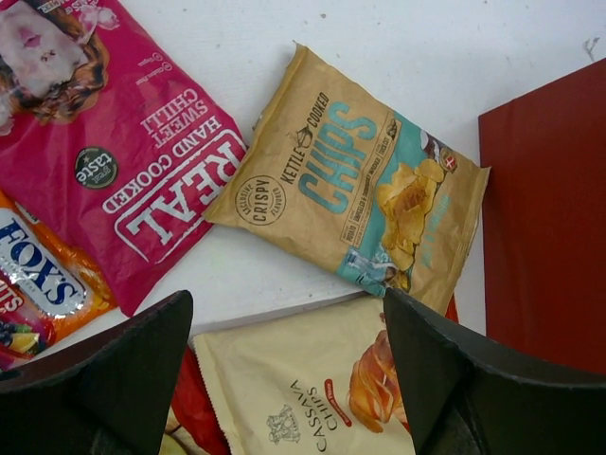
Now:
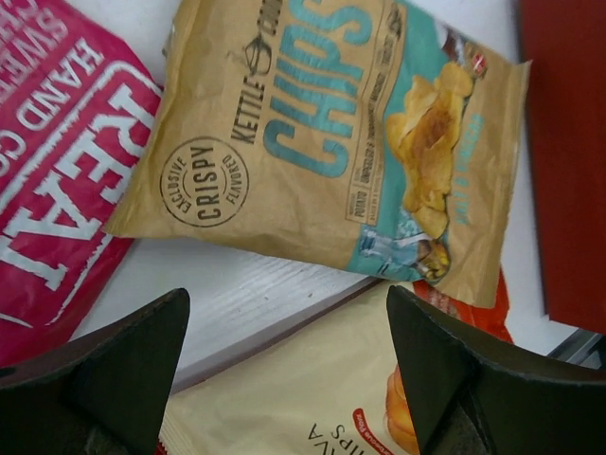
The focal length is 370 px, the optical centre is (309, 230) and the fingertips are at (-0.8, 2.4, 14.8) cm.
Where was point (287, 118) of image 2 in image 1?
[314, 174]
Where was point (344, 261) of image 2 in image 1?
[335, 266]
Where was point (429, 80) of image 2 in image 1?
[411, 167]
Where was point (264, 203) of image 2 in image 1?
[292, 219]
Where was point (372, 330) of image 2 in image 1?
[348, 325]
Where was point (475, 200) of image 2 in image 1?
[438, 253]
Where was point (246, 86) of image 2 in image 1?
[294, 152]
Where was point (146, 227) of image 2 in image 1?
[223, 218]
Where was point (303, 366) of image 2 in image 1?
[295, 337]
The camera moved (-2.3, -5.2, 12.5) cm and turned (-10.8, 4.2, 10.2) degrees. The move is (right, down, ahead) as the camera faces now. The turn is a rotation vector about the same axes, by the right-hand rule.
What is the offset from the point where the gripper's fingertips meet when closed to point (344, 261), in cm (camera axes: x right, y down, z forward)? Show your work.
In image 1: (335, 266)
Lens distortion: small
Without the rotation = (335, 266) rotated by (10.8, -4.2, -10.2) degrees = (308, 194)
Disparity in y = 194 - 261 = -67 px
Pixels from centre = 194 - 230 = -36 px
Depth = (focal length * move down - pixels from centre * move ahead) / disparity = (370 * (-5.2) - (-36) * 12.5) / (-67) = (-1924 - (-450)) / (-67) = -1474 / (-67) = 22.0 cm
Right of the camera = (x - centre x) * depth / focal length = (344 - 309) * 22.0 / 370 = 2.1 cm
Down from the camera = (y - centre y) * depth / focal length = (261 - 230) * 22.0 / 370 = 1.8 cm
From the fingertips = (right, down, depth) - fingertips = (2.1, 1.8, 22.0) - (-0.8, 2.4, 14.8) = (2.9, -0.6, 7.2) cm
Between the fingers? no
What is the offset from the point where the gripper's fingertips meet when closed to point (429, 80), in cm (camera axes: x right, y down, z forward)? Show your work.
In image 1: (411, 167)
Lens distortion: small
Without the rotation = (411, 167) rotated by (10.8, -4.2, -10.2) degrees = (368, 78)
Disparity in x = 368 - 429 = -61 px
Pixels from centre = 368 - 309 = 59 px
Depth = (focal length * move right - pixels from centre * move ahead) / disparity = (370 * (-2.3) - 59 * 12.5) / (-61) = (-851 - 737.5) / (-61) = -1588.5 / (-61) = 26.0 cm
Right of the camera: about 8.6 cm
Down from the camera: about -10.7 cm
From the fingertips = (right, down, depth) - fingertips = (8.6, -10.7, 26.0) - (-0.8, 2.4, 14.8) = (9.4, -13.1, 11.2) cm
Between the fingers? no
